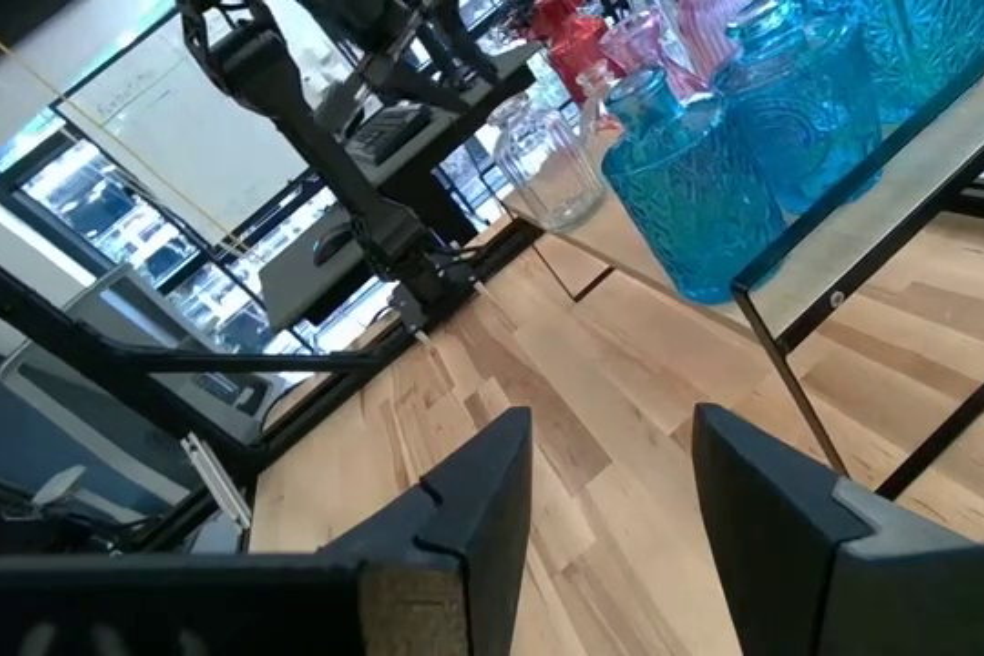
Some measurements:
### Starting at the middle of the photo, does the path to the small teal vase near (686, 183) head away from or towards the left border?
away from

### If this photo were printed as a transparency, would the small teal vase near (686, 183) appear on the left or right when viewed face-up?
right

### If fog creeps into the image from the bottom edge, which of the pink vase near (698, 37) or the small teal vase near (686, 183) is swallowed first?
the small teal vase

